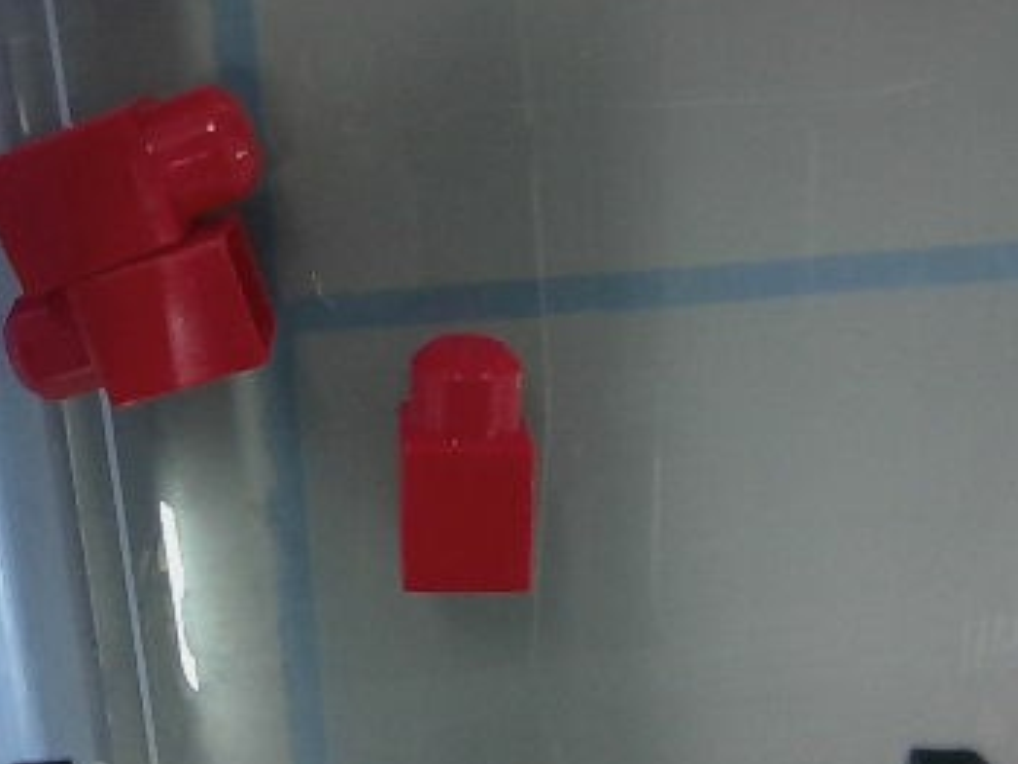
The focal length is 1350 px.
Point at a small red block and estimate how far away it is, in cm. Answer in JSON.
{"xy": [465, 433], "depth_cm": 32.5}
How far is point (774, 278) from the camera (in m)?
0.354
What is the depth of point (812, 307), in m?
0.356
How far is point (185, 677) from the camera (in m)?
0.374
